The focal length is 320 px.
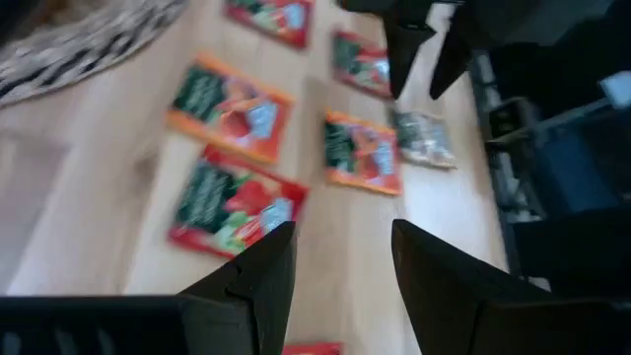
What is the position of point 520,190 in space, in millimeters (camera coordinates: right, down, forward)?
(223, 11, 348)

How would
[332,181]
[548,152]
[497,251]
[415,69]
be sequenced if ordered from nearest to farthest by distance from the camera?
[332,181] < [497,251] < [415,69] < [548,152]

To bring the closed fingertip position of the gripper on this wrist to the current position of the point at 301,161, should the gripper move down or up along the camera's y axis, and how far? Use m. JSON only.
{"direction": "up", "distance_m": 0.033}

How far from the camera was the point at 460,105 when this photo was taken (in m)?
0.387

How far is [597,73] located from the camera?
5.021 ft

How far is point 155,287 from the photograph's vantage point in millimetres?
163

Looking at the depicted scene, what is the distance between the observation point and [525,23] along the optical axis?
6.46 inches

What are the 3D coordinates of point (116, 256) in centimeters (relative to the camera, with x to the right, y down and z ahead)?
(-10.1, 3.8, 16.0)

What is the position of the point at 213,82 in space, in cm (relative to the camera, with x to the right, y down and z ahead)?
(-7.2, -6.8, 22.1)

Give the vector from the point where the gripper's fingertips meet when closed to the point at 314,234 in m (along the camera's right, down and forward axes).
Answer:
(-0.012, 0.018, 0.112)

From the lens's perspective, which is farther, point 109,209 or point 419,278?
point 109,209

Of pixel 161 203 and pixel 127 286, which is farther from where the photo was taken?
pixel 161 203

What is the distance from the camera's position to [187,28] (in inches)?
9.03

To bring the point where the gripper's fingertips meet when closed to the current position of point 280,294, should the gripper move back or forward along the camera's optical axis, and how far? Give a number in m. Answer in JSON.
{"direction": "back", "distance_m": 0.030}

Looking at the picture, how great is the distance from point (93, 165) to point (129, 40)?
8.6cm

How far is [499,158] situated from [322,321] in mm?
280

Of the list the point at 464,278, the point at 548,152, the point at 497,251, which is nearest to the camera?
the point at 464,278

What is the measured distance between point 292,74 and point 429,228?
0.584 feet

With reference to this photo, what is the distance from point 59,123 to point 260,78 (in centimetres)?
13.2

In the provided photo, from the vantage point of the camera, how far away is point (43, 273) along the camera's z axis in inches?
5.64

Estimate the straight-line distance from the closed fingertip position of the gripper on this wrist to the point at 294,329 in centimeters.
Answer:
11.0

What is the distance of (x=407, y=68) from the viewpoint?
0.809ft

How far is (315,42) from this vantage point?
0.964 ft

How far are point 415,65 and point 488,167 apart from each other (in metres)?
0.145

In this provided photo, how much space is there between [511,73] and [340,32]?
2.154 m

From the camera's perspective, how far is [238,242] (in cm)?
18.9

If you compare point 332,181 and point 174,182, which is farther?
point 332,181
